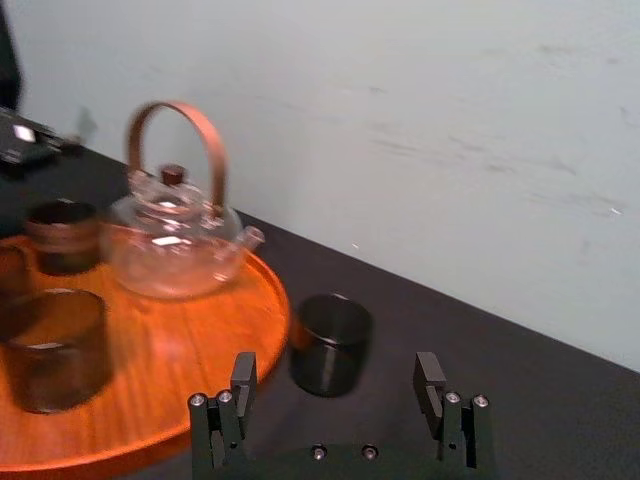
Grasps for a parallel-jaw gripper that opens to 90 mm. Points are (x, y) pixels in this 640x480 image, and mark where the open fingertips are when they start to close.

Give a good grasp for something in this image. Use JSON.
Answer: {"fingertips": [[278, 331], [381, 354]]}

